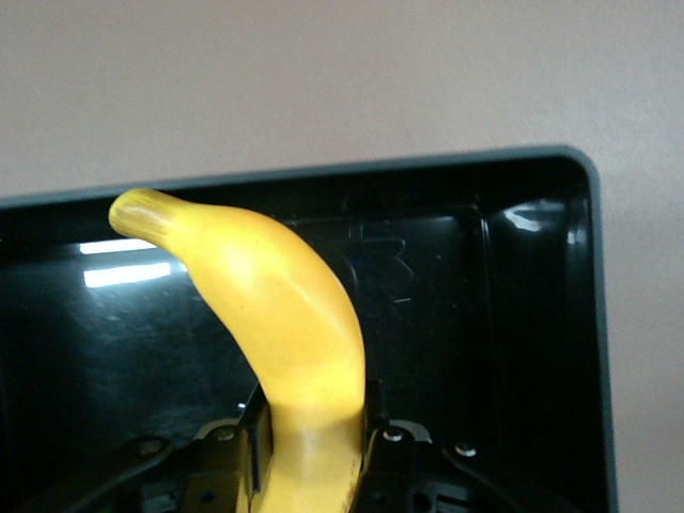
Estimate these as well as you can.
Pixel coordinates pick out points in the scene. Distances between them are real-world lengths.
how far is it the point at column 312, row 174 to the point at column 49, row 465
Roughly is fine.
About 10in, straight-line.
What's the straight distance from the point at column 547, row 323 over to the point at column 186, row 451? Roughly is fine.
Approximately 6in.
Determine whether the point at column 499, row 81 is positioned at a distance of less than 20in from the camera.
yes
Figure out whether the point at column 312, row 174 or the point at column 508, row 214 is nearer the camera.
It looks like the point at column 312, row 174 is nearer.
